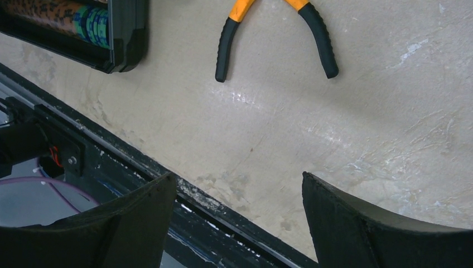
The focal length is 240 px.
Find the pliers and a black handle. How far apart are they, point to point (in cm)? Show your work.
Pliers: pixel (329, 67), depth ≈ 19.2 cm
Black handle: pixel (230, 27), depth ≈ 21.7 cm
Offset in the image plane ≈ 9.0 cm
Depth offset = 21.7 - 19.2 = 2.5 cm
Total distance = sqrt(offset in the image plane^2 + depth offset^2) = sqrt(9.0^2 + 2.5^2) = 9.3 cm
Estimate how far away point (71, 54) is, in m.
0.267
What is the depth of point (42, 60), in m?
0.374
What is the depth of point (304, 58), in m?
0.211
